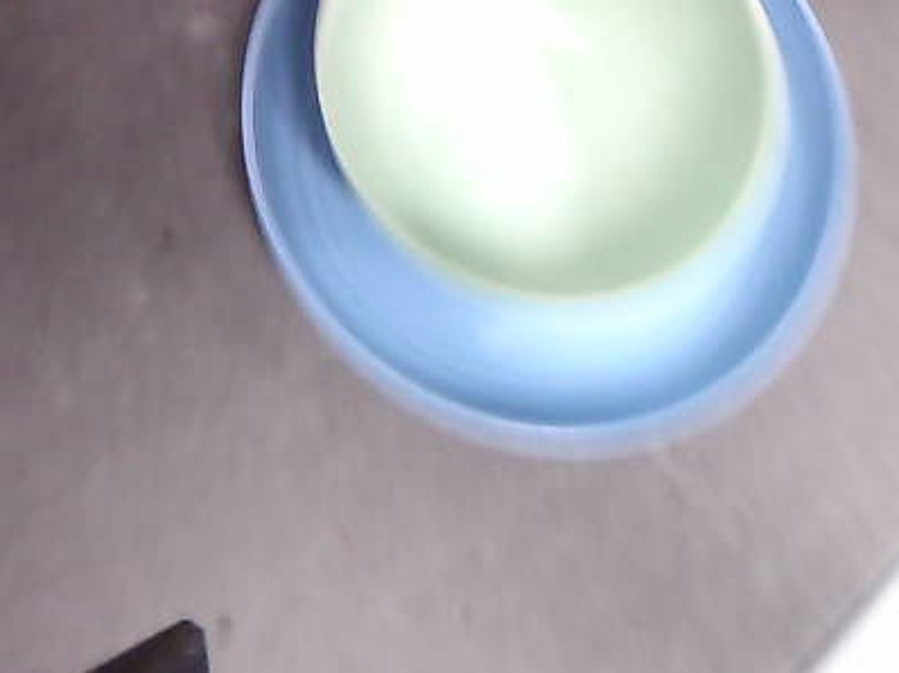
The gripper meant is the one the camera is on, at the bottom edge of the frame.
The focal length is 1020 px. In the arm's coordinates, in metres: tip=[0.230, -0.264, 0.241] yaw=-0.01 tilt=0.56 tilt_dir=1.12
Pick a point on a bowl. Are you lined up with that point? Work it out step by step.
Bowl: pixel (554, 71)
Where the gripper would land: (421, 585)
Offset right in the picture ≈ 0.041 m
Offset up in the picture ≈ 0.176 m
Picture right, in the arm's axes = (cos(yaw), sin(yaw)) = (cos(-0.01), sin(-0.01)) = (1.000, -0.010)
Picture up, in the arm's axes = (-sin(yaw), cos(yaw)) = (0.010, 1.000)
Move = offset right × picture right + offset up × picture up = 0.041 × (1.000, -0.010) + 0.176 × (0.010, 1.000) = (0.043, 0.176) m
Goal = tip + move = (0.230, -0.264) + (0.043, 0.176) = (0.273, -0.088) m
Length of the move = √(0.043² + 0.176²) = 0.181 m
Lined up (within 0.02 m)? 0.181 ≥ 0.02, so no
